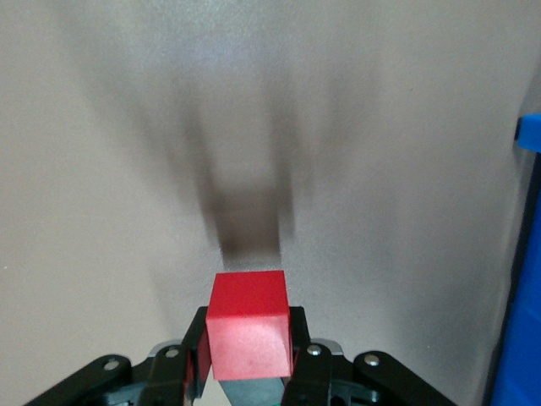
Question: I'd like the distance from the camera to the spot at 177,172.
Answer: Looking through the camera, the spot at 177,172 is about 17.5 centimetres away.

Question: Tell me which of the spot at 315,13 and the spot at 40,271 sits nearer to the lens.
Answer: Of the spot at 315,13 and the spot at 40,271, the camera is closer to the spot at 315,13.

Question: What distance is the spot at 500,190 from the camera at?
Answer: The camera's distance to the spot at 500,190 comes out to 19.0 centimetres.

Question: What's the z-distance of the spot at 445,240 from the camera?
Answer: The estimated depth of the spot at 445,240 from the camera is 20.0 centimetres.

